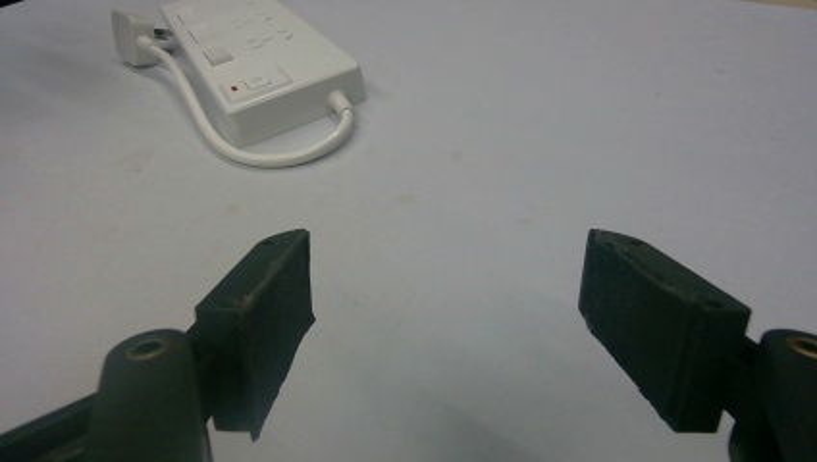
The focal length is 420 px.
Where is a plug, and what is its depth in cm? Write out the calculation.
Position in the image: (131, 25)
Opposite edges: (117, 40), (153, 34)
Size in pixels = √((153 − 117)² + (40 − 34)²) = 36 px
Real size ≈ 2.8 cm
Depth = focal length × real size / size in pixels = 420 × 2.8 / 36 = 32.7 cm
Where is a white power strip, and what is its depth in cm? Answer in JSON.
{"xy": [268, 68], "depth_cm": 26.5}
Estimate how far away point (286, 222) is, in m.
0.199
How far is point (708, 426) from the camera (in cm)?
7.0
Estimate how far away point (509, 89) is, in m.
0.265
